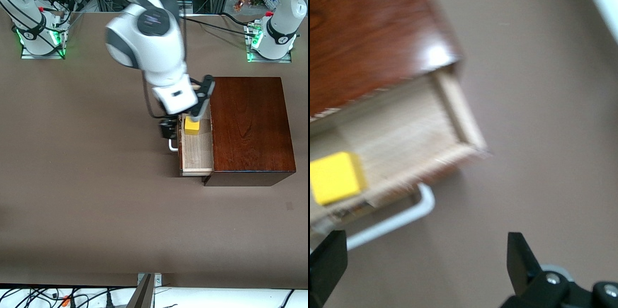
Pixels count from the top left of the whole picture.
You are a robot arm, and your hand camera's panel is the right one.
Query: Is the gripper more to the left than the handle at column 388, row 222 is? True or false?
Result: False.
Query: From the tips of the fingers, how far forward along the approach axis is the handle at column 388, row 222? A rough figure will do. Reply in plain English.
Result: Along the tool axis, the handle at column 388, row 222 sits beyond the tool tip by 16 cm.
